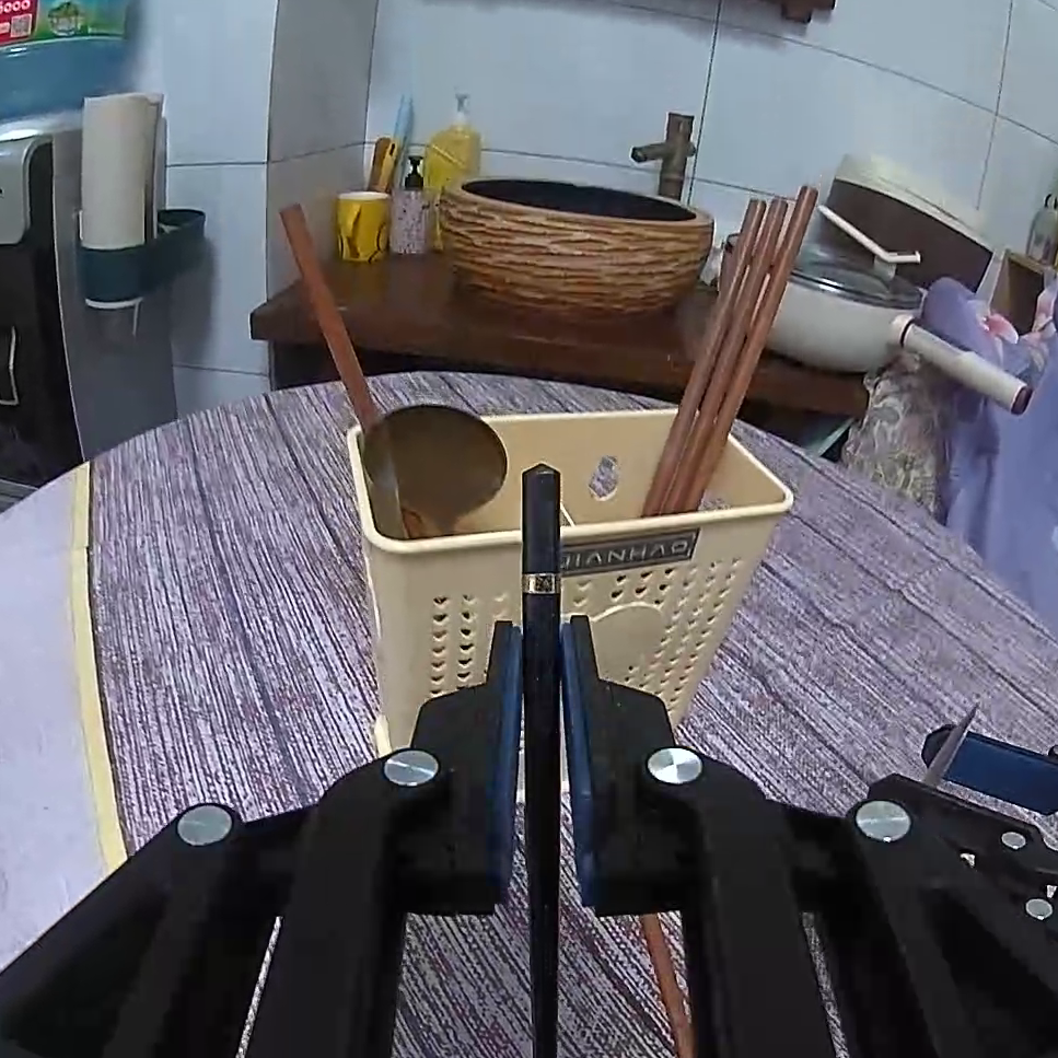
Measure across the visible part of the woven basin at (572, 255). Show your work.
Actual size ≈ 34.4 cm
Edge pixels: (438, 231), (700, 272)
Size in pixels = √((700 - 438)² + (272 - 231)²) = 265 px
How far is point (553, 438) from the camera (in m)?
0.25
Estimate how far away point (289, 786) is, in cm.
25.4
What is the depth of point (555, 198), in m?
1.03
